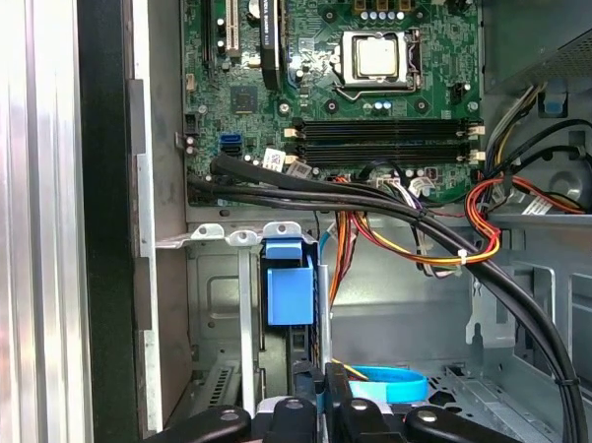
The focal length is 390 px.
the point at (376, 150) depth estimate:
12.3 in
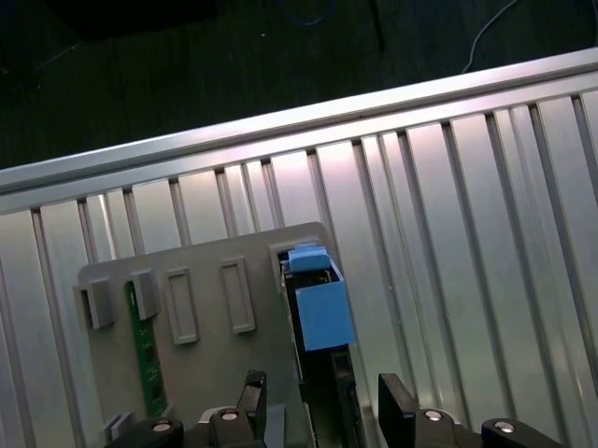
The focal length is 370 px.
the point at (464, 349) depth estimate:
12.2 in
